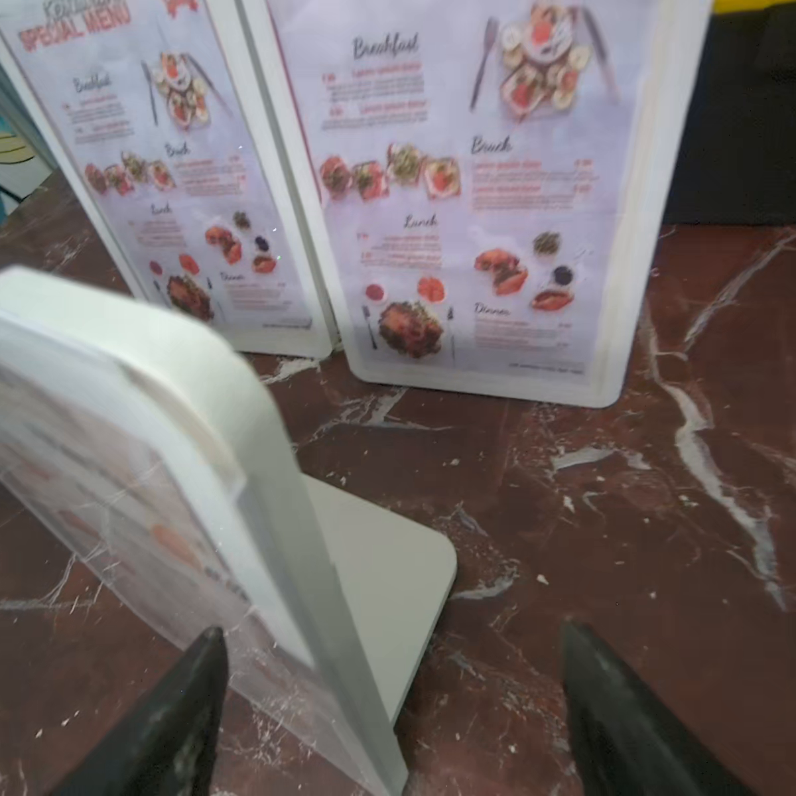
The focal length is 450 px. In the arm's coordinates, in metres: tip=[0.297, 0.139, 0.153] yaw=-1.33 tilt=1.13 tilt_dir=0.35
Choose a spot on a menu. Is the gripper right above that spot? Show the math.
Menu: pixel (467, 106)
Spot straight below the gripper: (462, 709)
Offset right in the picture: about 0.034 m
Offset up in the picture: about 0.180 m
Picture right, in the arm's axes = (cos(yaw), sin(yaw)) = (cos(-1.33), sin(-1.33)) = (0.238, -0.971)
Picture up, in the arm's axes = (-sin(yaw), cos(yaw)) = (0.971, 0.238)
Move = offset right * picture right + offset up * picture up = 0.034 * (0.238, -0.971) + 0.180 * (0.971, 0.238) = (0.183, 0.010) m
Target = tip + move = (0.297, 0.139) + (0.183, 0.010) = (0.480, 0.149) m
Distance to move = sqrt(0.183^2 + 0.010^2) = 0.183 m
Lined up (within 0.02 m)? 0.183 >= 0.02, so no
